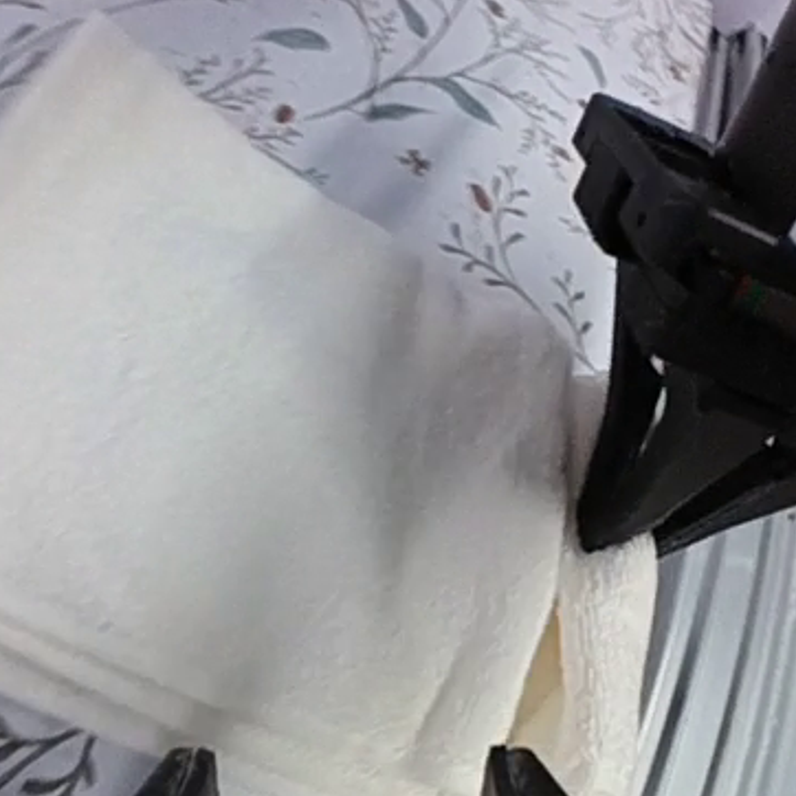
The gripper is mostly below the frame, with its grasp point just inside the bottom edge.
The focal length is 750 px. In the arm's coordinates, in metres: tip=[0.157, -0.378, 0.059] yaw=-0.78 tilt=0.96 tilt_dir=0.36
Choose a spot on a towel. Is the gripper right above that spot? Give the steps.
Towel: at (159, 447)
Going straight down, the gripper lands at: (210, 754)
Gap right in the image ≈ -0.015 m
Gap up in the image ≈ 0.063 m
Image right, in the arm's axes = (cos(yaw), sin(yaw)) = (cos(-0.78), sin(-0.78)) = (0.711, -0.703)
Image up, in the arm's axes = (-sin(yaw), cos(yaw)) = (0.703, 0.711)
Move = gap right × image right + gap up × image up = -0.015 × (0.711, -0.703) + 0.063 × (0.703, 0.711) = (0.034, 0.055) m
Goal = tip + move = (0.157, -0.378) + (0.034, 0.055) = (0.191, -0.323) m
Distance to move = √(0.034² + 0.055²) = 0.065 m
Lined up (within 0.02 m)? 0.065 ≥ 0.02, so no
